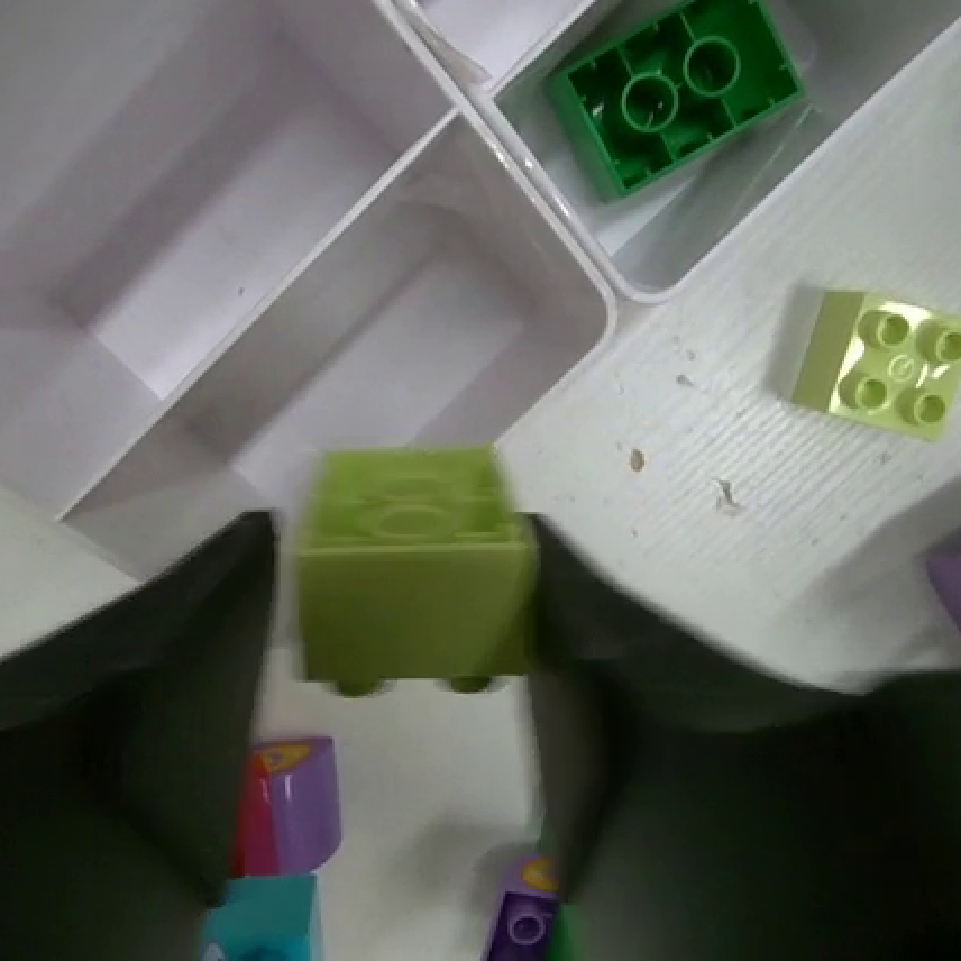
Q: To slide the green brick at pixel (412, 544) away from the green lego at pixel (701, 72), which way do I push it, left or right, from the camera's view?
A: Left.
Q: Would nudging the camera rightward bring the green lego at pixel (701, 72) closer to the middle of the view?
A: Yes.
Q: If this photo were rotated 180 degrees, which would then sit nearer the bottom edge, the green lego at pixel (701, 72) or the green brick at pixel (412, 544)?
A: The green lego.
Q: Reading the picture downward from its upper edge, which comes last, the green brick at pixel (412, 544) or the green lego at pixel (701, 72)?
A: The green brick.
